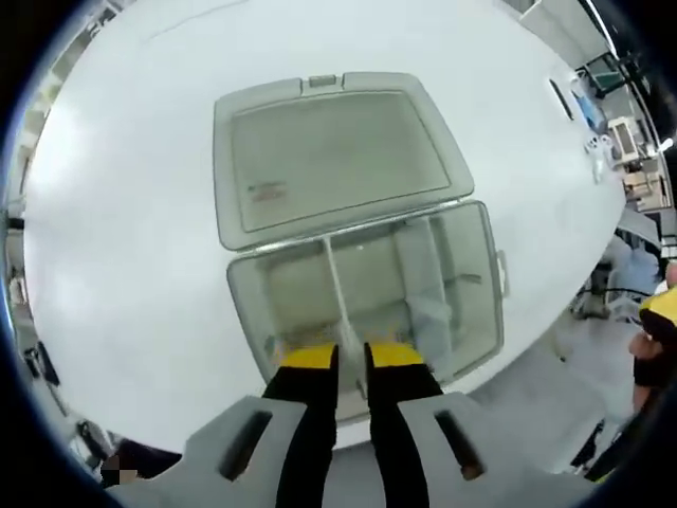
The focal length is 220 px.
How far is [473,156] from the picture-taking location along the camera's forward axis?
18.3 cm

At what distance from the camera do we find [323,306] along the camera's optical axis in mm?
155

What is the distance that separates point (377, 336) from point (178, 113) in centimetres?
26.2

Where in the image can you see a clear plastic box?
(470, 306)

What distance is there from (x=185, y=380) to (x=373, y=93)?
0.288 meters

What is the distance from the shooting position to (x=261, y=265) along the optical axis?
14.8 cm

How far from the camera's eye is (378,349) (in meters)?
0.093

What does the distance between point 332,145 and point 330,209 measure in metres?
0.046

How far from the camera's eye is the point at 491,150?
0.188 meters

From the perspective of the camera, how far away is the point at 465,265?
157 mm

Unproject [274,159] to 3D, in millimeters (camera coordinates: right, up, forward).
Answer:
(-47, 56, 129)

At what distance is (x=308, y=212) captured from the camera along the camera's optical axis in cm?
13.0

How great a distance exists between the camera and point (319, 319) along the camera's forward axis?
0.154 m

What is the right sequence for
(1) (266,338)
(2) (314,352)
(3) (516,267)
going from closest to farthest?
(2) (314,352), (1) (266,338), (3) (516,267)

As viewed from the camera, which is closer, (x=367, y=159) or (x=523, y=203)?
(x=367, y=159)

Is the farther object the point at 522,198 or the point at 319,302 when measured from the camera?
the point at 522,198

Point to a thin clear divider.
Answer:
[340,291]

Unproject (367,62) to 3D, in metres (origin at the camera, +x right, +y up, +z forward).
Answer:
(0.019, 0.182, 0.166)
